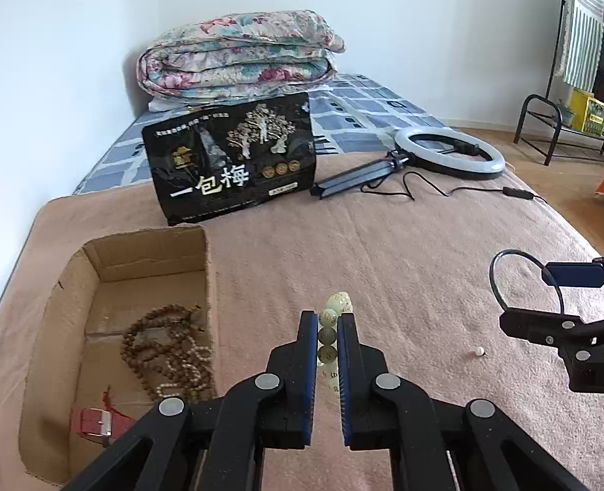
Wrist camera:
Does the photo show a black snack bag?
yes
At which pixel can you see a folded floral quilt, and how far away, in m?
(239, 56), 0.907 m
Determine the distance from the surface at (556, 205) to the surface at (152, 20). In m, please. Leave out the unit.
2.035
